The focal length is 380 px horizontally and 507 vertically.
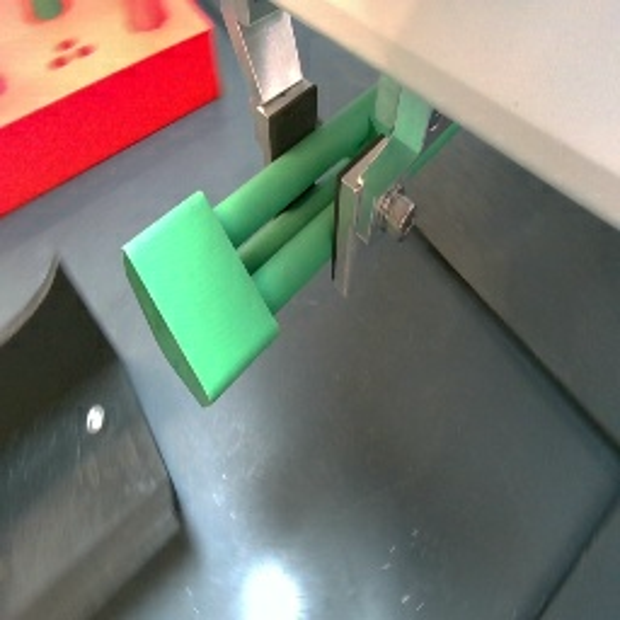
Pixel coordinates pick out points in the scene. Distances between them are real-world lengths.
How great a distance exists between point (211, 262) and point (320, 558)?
0.449ft

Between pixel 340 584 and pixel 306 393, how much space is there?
79mm

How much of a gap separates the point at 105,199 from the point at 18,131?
65 mm

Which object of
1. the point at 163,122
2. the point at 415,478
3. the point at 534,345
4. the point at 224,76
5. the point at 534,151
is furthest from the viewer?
the point at 224,76

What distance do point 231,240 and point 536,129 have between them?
0.088 metres

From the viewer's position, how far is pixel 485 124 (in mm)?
66

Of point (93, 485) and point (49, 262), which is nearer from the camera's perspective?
point (93, 485)

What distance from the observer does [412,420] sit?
0.221m

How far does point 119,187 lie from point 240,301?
24.9 centimetres

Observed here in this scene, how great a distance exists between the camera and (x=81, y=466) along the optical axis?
0.206 meters

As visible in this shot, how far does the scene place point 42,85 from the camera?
287 mm

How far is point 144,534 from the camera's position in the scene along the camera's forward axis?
16.6cm

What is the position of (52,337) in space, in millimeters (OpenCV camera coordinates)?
(-131, 11, 196)

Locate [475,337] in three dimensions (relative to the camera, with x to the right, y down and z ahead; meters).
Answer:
(0.112, 0.013, 0.243)

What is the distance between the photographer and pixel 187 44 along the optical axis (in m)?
0.317

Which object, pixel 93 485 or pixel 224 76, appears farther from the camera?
pixel 224 76

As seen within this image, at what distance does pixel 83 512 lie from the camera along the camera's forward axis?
0.196 m

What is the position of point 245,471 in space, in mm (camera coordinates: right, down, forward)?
(-32, 67, 210)

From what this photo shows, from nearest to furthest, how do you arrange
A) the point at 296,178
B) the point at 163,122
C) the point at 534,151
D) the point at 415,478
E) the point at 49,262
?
the point at 534,151, the point at 296,178, the point at 415,478, the point at 49,262, the point at 163,122

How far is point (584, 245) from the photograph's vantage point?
211 millimetres

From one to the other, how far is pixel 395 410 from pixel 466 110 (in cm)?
17.4

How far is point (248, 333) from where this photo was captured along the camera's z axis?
112 mm

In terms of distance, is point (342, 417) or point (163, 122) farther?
point (163, 122)
